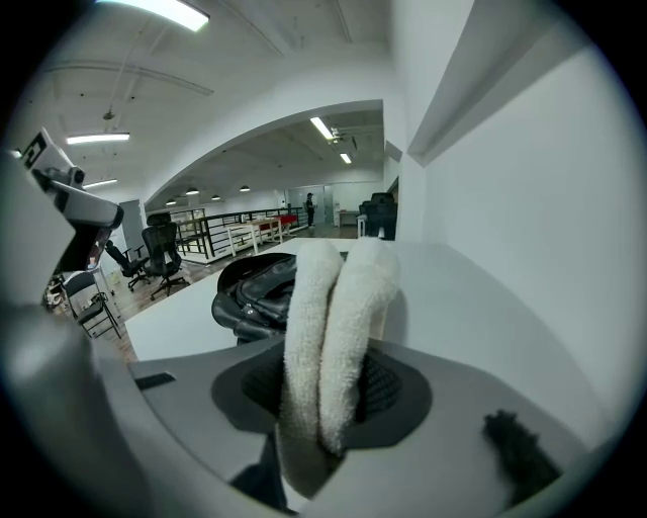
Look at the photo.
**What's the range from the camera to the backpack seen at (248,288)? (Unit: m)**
0.26 m from the camera.

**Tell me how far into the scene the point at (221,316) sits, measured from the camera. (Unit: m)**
Approximately 0.19 m.

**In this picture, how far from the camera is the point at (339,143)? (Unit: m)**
Approximately 3.62 m.

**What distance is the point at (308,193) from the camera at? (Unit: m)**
Approximately 5.44 m.

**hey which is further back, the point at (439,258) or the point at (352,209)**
My answer is the point at (352,209).

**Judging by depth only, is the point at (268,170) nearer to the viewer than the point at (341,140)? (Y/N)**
N

